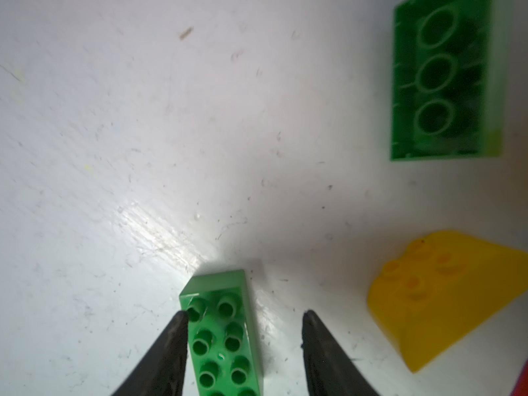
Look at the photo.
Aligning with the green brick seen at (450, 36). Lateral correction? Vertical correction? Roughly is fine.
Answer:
0.08 meters to the right, 0.10 meters up
